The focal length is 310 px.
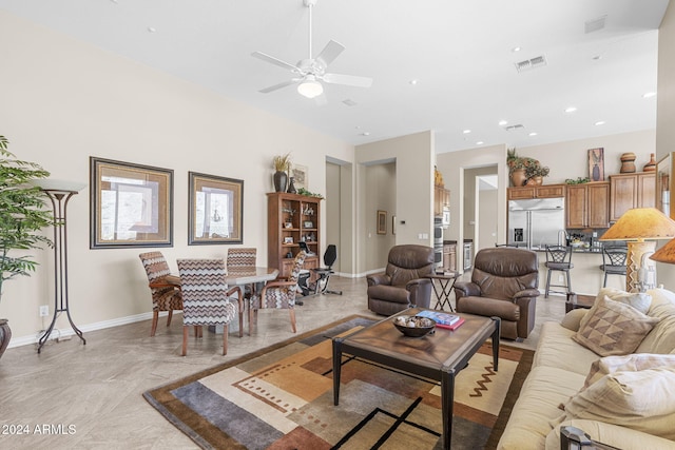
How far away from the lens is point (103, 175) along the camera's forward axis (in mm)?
3990

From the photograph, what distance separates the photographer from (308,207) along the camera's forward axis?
6734 mm

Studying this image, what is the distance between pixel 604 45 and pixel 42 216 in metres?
6.59

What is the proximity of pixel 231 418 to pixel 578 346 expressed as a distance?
8.56ft

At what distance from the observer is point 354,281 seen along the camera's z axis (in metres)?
7.59

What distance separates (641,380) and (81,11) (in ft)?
16.9

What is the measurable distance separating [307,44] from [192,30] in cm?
129

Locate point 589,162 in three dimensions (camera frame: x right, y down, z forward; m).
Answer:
(5.67, -1.40, 7.02)

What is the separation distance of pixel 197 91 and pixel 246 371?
4.25m

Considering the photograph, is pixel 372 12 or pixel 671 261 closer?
pixel 671 261

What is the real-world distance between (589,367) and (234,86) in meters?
5.36

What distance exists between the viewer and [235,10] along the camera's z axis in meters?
3.18

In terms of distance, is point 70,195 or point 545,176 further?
point 545,176

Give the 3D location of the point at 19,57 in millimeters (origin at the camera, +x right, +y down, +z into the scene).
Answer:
(-3469, -1830, 3398)

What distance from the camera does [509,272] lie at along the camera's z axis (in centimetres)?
409

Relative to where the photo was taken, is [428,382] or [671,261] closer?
[671,261]

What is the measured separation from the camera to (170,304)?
12.4 ft

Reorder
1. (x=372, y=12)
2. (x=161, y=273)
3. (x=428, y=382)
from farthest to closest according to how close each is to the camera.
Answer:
(x=161, y=273)
(x=372, y=12)
(x=428, y=382)

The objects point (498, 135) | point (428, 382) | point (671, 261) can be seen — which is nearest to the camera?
point (671, 261)

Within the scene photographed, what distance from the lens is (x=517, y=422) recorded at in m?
1.42

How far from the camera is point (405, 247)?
16.5ft

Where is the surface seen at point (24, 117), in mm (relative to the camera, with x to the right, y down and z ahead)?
(-3451, -1187, 3438)

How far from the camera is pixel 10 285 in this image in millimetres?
3375
